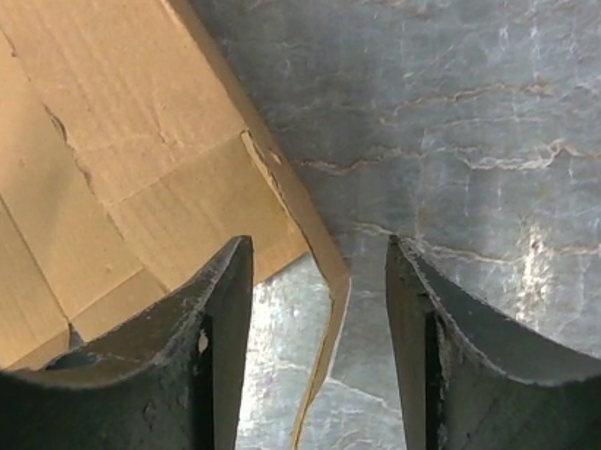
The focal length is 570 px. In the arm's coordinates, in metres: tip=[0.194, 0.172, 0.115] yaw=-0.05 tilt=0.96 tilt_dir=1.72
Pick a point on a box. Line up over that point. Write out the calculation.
Box: pixel (67, 94)
Spot straight below the gripper: (384, 235)
Offset right in the picture ≈ -0.079 m
Offset up in the picture ≈ 0.047 m
Picture right, in the arm's axes = (cos(yaw), sin(yaw)) = (cos(-0.05), sin(-0.05)) = (0.999, -0.050)
Picture up, in the arm's axes = (-sin(yaw), cos(yaw)) = (0.050, 0.999)
Move = offset right · picture right + offset up · picture up = -0.079 · (0.999, -0.050) + 0.047 · (0.050, 0.999) = (-0.077, 0.051) m
Target = tip + move = (0.194, 0.172) + (-0.077, 0.051) = (0.117, 0.223) m
Length of the move = √((-0.077)² + 0.051²) = 0.092 m
Lined up to begin with (within 0.02 m)? 0.092 ≥ 0.02, so no
